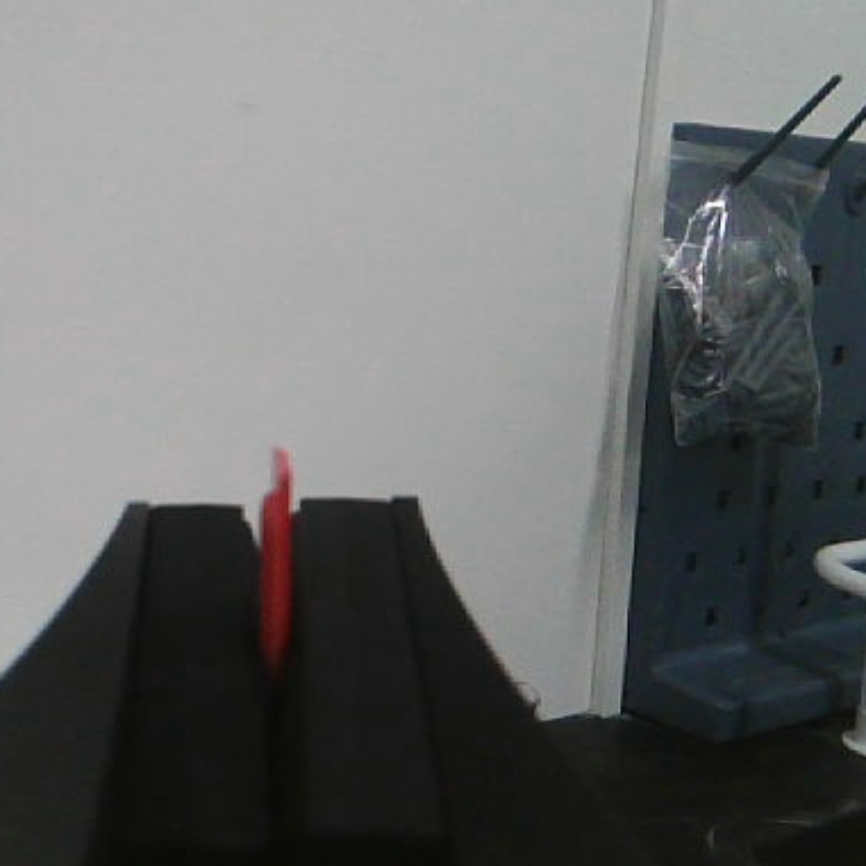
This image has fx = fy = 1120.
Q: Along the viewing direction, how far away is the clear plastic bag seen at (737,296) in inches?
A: Around 40.1 in.
